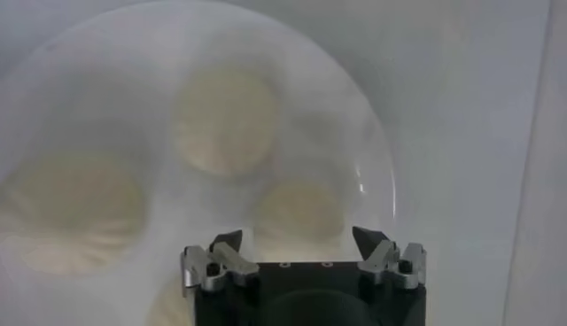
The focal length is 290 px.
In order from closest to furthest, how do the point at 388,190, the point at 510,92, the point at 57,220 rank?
the point at 57,220 < the point at 388,190 < the point at 510,92

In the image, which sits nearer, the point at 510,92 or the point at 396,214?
the point at 396,214

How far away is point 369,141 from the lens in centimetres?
24.8

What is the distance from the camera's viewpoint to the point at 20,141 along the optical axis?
18.8cm

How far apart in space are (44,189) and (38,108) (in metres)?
0.054

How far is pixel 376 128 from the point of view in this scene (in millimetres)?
244

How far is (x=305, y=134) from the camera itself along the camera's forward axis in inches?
9.83

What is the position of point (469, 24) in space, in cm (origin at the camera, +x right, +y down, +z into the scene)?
(19.3, -15.1, 30.2)

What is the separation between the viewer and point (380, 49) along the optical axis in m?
0.273

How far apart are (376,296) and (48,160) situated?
0.728 feet

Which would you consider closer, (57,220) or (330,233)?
(57,220)

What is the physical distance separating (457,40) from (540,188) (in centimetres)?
19.4

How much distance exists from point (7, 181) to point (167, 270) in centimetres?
12.0

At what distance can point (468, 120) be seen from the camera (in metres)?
0.309

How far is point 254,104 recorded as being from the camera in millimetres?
236

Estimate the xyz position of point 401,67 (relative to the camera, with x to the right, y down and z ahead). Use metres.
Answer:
(0.112, -0.097, 0.281)

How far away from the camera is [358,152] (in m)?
0.252

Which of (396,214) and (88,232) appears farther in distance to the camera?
(396,214)

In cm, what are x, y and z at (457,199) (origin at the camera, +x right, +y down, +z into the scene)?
(18.5, 3.4, 31.3)

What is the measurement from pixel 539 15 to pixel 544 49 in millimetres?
38

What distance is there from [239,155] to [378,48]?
0.165 meters

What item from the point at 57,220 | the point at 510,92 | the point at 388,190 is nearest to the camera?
the point at 57,220

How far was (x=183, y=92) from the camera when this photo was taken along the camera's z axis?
219mm
